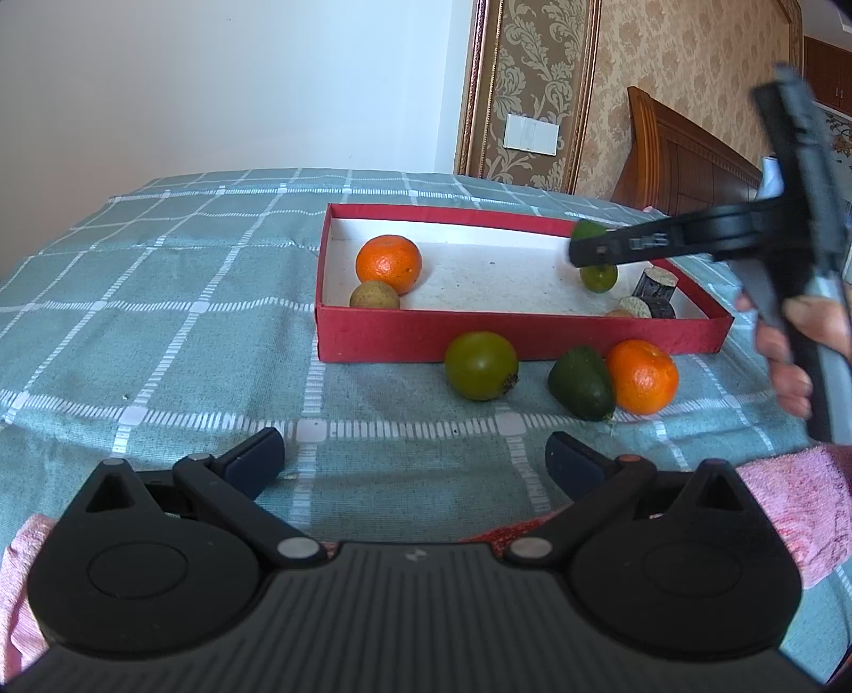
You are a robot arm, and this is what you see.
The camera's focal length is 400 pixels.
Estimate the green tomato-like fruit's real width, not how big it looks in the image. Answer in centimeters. About 3.5 centimeters, judging by the image.
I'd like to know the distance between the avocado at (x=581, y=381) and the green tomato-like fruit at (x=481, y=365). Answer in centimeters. The distance is about 5.1 centimeters.
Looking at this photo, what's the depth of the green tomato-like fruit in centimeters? Looks like 17.7 centimeters.
